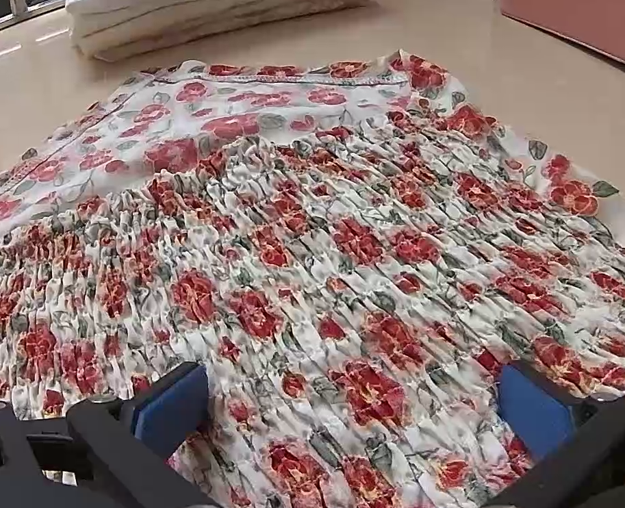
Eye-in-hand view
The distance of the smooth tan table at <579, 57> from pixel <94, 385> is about 40cm.
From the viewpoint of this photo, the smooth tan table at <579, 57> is 35cm away.
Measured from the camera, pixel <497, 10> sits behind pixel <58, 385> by 27cm.
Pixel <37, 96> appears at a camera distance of 35cm.
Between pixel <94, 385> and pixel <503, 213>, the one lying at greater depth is pixel <503, 213>.
